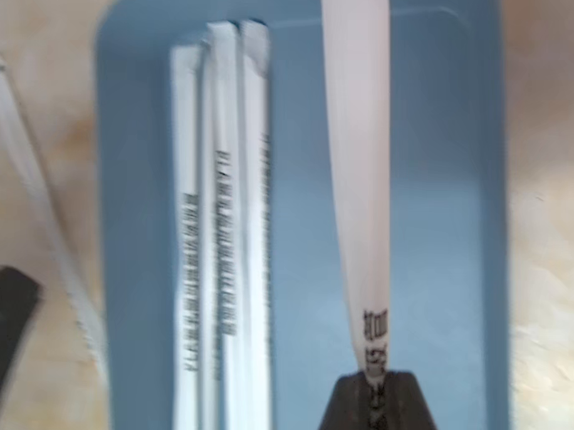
The wrapped straw at x=354, y=93 and the surface at x=550, y=399 are 0.180 m apart.
The wrapped straw at x=354, y=93 sits 0.086 m from the camera.
The distance of the surface at x=39, y=147 from the surface at x=421, y=305 is about 0.244 m.
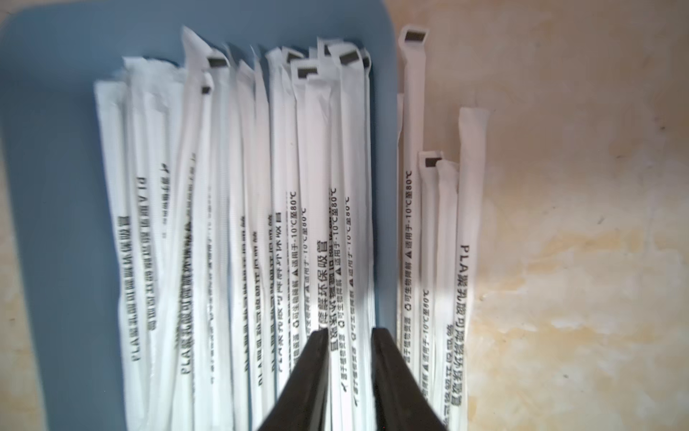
The straws at x=283, y=224 and the surface at x=395, y=397 are 0.094 m apart.
The straws at x=283, y=224 sits 0.135 m from the camera.
The distance of the surface at x=155, y=75 from the surface at x=613, y=405 is about 0.306 m.
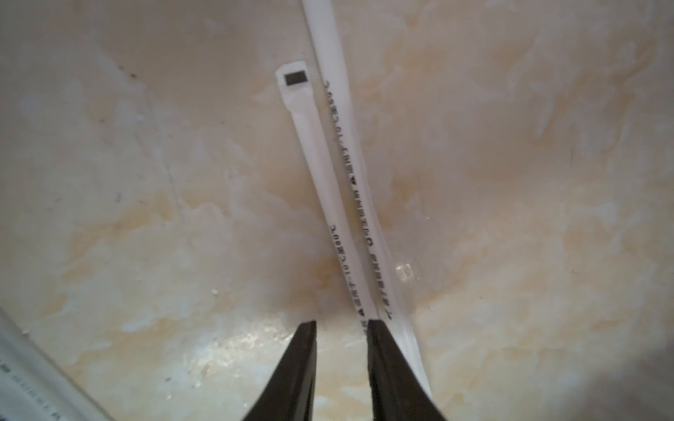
The surface at x=445, y=405 and the hard table at x=146, y=181 are 0.190 m apart.
The hard table at x=146, y=181 sits 0.110 m from the camera.
The distance of the surface at x=509, y=242 from the surface at x=262, y=161 is about 0.138 m.
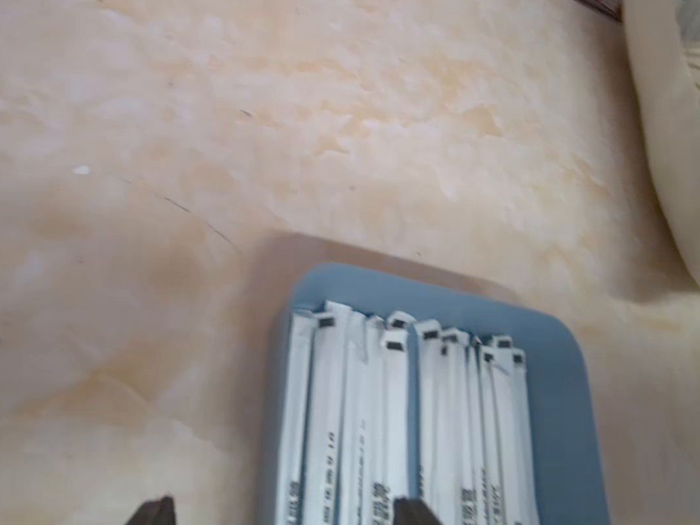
The surface at x=511, y=12 and the boxed straws at x=352, y=431 are 0.393 m apart.
The surface at x=456, y=202 sits 0.320 m from the camera.
The distance of the surface at x=149, y=512 from the surface at x=556, y=124 is about 0.424 m.
